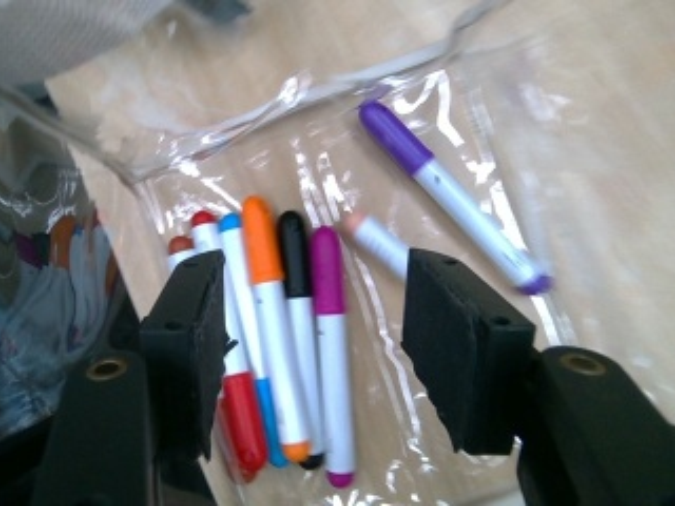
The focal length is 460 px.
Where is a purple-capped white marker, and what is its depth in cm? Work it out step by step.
Location: (452, 199)
Opposite edges: (364, 103), (543, 291)
Span in the image = √((543 - 364)² + (291 - 103)²) = 260 px
Actual span ≈ 13.8 cm
Distance from the camera = focal length · actual span / span in the image = 460 · 13.8 / 260 = 24.4 cm
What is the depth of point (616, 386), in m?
0.064
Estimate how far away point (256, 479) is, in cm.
24.7
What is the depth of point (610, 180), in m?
0.249
